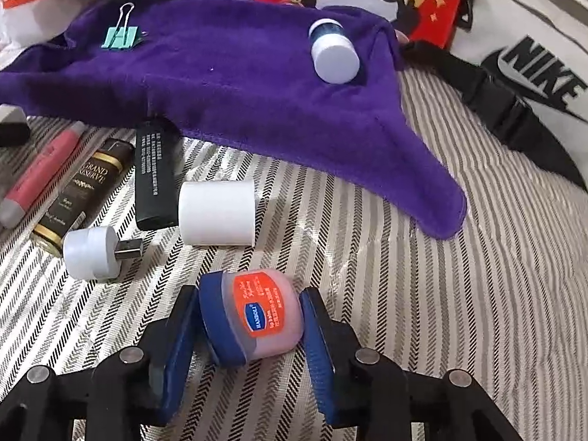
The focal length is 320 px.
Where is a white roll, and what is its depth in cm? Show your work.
Location: (217, 212)
Edges: (178, 213), (256, 213)
Size in pixels = 256 − 178 = 78 px
Physical size ≈ 3.1 cm
Depth = focal length × physical size ÷ size in pixels = 320 × 3.1 ÷ 78 = 12.7 cm
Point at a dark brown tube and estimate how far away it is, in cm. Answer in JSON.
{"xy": [86, 189], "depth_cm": 15.3}
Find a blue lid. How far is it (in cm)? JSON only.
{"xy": [222, 320], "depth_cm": 10.2}
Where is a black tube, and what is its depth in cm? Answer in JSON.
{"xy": [153, 174], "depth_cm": 15.8}
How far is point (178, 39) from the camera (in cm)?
28.9
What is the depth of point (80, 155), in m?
0.18
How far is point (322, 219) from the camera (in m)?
0.15
